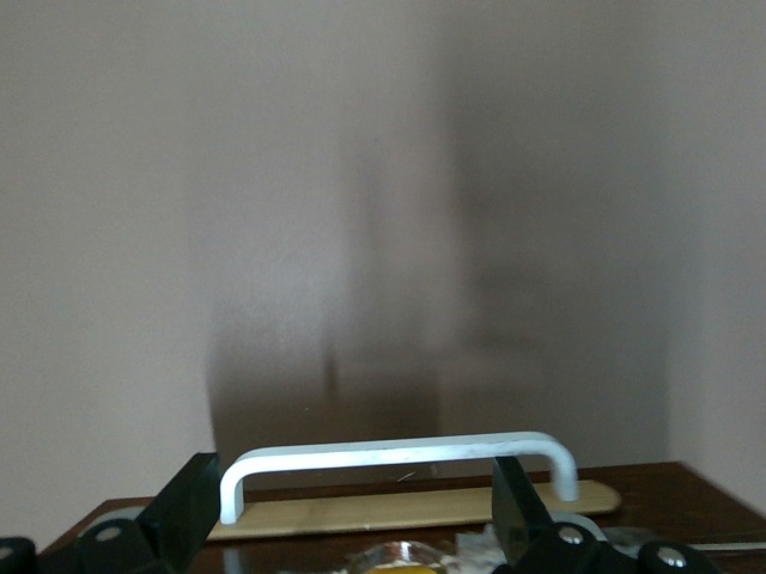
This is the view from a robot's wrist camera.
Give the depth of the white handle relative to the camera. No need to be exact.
220 mm from the camera.

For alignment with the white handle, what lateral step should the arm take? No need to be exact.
About 10 mm left.

